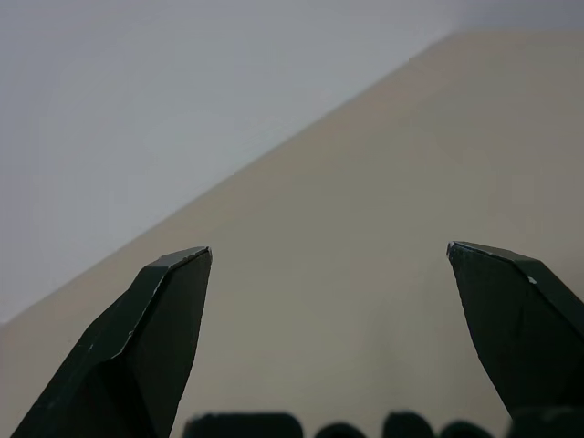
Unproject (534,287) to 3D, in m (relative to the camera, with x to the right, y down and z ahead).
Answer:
(0.048, 0.013, 0.069)

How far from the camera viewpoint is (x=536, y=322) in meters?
0.068

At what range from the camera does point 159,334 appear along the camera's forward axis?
0.221ft

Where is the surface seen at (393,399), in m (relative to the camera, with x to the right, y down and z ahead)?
(0.054, 0.091, 0.179)

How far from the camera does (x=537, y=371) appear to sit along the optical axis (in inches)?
2.70

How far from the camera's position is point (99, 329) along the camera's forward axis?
0.062m

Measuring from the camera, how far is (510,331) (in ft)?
0.249

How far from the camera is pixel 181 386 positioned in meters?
0.076

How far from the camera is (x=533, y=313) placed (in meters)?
0.069

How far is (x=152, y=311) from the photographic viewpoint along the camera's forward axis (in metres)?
0.066

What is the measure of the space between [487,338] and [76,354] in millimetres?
86

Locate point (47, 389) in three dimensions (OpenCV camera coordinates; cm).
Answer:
(-3.7, 2.6, 5.5)

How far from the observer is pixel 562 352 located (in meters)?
0.063
